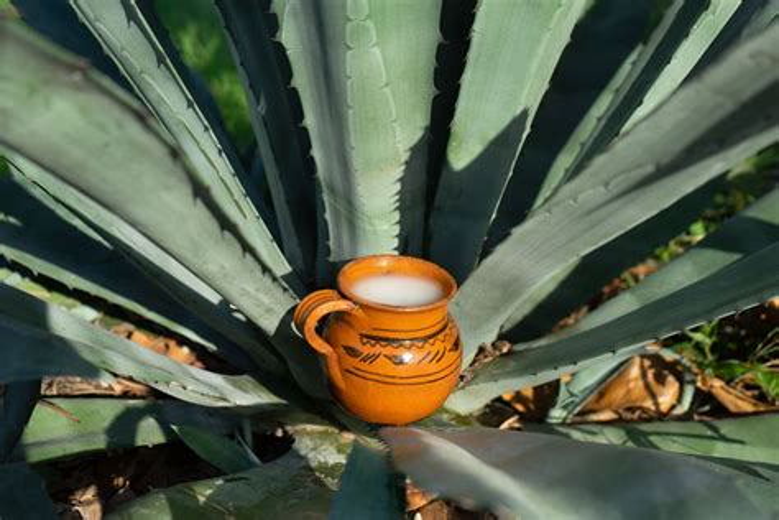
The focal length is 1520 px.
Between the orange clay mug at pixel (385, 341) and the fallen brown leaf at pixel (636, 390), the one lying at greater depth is the fallen brown leaf.
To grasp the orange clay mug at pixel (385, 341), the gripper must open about 11 centimetres.
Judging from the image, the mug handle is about 7 centimetres long.
